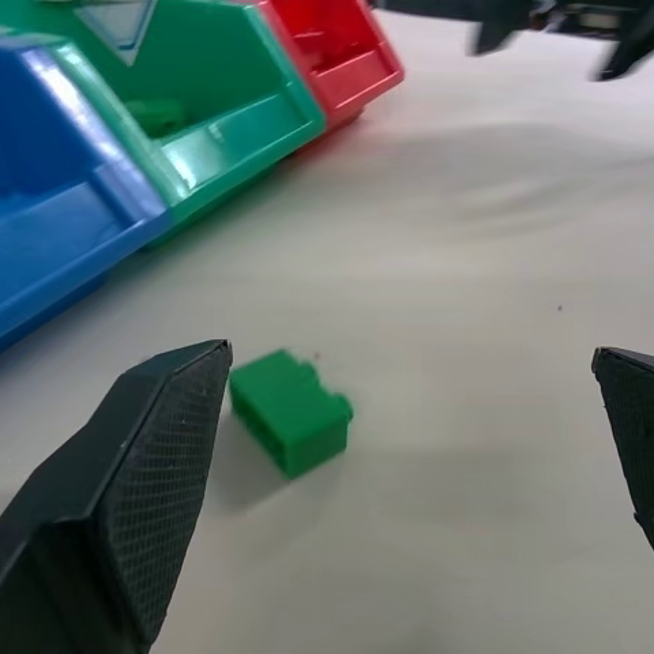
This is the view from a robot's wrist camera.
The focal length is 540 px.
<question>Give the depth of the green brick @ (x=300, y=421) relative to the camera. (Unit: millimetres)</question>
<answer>135 mm</answer>
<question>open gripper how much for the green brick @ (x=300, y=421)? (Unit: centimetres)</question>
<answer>2.2 cm</answer>
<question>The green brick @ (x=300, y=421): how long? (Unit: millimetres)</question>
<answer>34 mm</answer>
